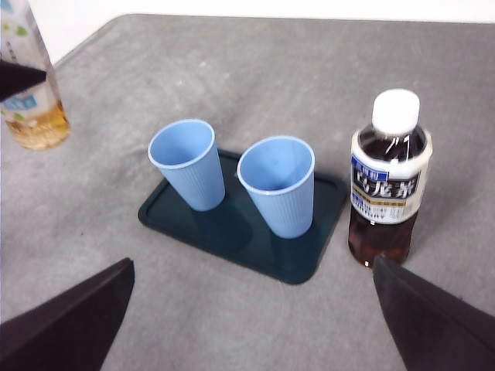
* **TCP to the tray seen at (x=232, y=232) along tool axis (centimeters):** 29
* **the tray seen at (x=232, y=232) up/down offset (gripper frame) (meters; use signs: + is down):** 0.15
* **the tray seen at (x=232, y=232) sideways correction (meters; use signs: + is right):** -0.03
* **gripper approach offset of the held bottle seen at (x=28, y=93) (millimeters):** 193
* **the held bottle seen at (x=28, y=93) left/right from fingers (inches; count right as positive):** -7
